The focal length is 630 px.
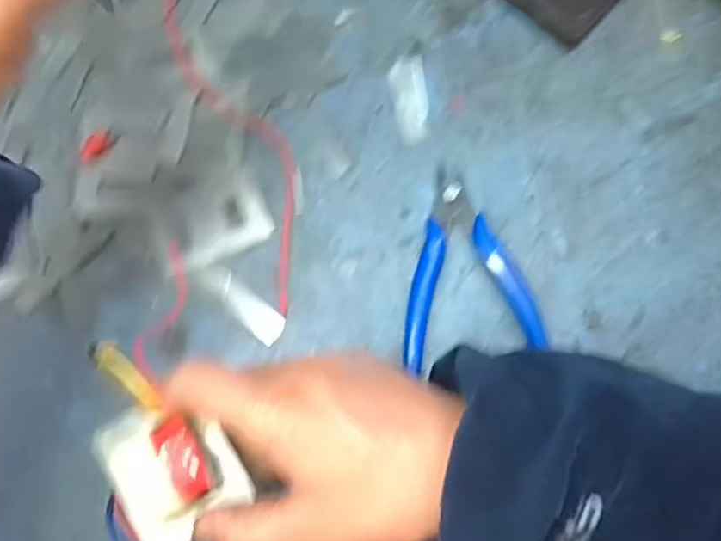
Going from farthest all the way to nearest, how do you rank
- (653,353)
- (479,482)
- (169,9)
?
(169,9) > (653,353) > (479,482)

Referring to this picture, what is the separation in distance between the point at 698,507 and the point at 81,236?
34.6 cm

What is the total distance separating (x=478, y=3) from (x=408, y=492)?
0.987 feet

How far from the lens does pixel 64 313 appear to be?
1.195 ft

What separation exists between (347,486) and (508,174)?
211 millimetres

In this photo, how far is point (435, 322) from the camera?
0.360 metres

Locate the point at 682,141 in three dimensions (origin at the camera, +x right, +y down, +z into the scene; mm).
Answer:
(191, -76, 381)

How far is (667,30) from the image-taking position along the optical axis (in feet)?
1.304

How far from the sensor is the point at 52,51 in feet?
1.331

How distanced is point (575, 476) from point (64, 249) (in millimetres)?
302

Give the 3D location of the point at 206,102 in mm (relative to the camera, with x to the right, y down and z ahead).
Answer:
(-91, -99, 385)

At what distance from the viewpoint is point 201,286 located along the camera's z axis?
1.202 feet

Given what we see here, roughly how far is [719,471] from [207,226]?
0.941 ft

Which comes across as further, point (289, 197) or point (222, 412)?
point (289, 197)

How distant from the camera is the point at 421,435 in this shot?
0.261 meters

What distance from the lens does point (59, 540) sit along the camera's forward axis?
0.335 meters

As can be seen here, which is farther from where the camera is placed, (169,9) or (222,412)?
(169,9)

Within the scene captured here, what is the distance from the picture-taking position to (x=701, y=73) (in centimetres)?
39.0

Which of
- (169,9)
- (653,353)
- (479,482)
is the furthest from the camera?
(169,9)

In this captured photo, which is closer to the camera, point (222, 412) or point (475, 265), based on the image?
point (222, 412)

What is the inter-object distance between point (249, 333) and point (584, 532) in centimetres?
20.1

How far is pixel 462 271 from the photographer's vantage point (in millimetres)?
362

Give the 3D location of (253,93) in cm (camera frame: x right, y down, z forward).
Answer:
(-6.4, -10.5, 38.6)
